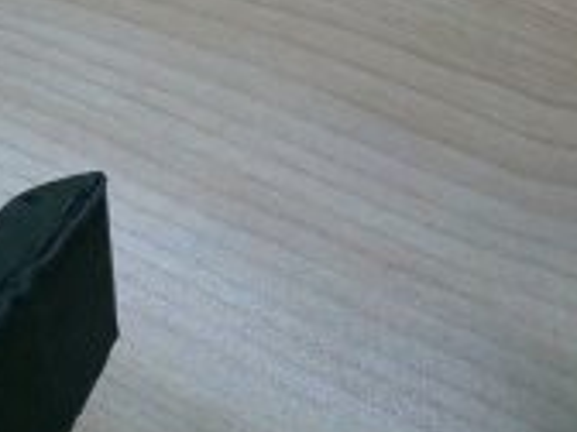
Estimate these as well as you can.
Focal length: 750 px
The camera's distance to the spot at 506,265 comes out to 13.8 centimeters.
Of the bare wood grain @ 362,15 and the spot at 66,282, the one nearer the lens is the spot at 66,282.
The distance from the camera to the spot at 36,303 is 7.4 centimeters.
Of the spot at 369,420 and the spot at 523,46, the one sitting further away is the spot at 523,46.
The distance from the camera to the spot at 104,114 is 16.5 centimeters.
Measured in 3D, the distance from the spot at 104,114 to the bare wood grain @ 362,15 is 6.3 centimeters.
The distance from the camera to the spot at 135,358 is 13.8 centimeters.
